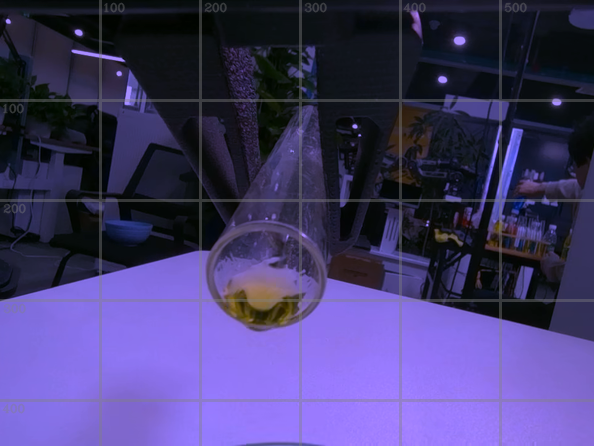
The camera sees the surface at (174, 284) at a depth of 1.2 feet.
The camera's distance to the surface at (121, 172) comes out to 10.5 feet.
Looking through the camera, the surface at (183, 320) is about 0.9 feet away.
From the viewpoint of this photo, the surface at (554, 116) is 14.5 feet away.
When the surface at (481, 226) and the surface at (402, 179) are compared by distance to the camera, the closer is the surface at (481, 226).
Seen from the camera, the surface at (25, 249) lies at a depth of 9.5 feet.
